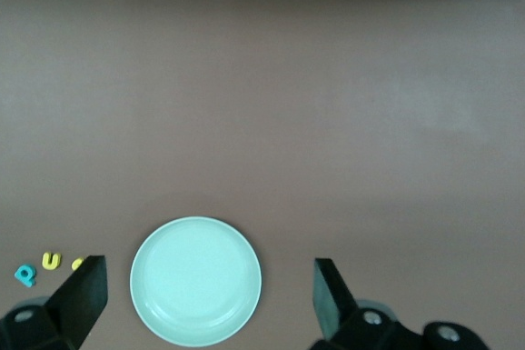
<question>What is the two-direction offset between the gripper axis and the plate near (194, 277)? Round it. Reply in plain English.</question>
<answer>It's 2 inches left and 8 inches down in the gripper's frame.</answer>
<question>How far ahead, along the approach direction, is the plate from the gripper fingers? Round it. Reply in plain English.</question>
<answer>14 inches ahead.</answer>
